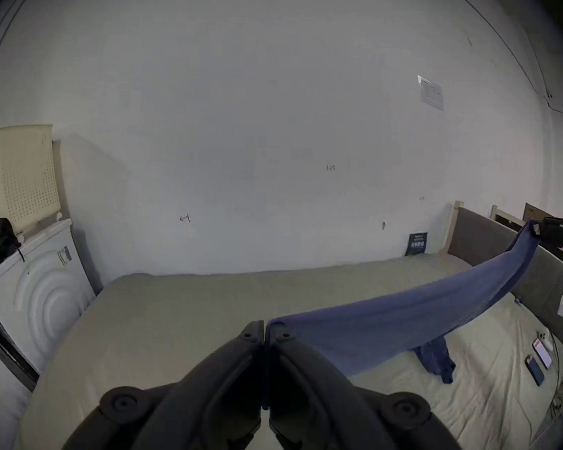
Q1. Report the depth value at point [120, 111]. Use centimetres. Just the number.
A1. 59.5

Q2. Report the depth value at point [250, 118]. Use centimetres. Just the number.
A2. 72.6

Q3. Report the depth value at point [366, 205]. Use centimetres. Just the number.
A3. 93.7

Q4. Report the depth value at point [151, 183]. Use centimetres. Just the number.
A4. 73.0

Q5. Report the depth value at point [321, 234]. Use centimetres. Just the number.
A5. 94.1

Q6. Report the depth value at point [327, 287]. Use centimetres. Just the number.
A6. 78.8

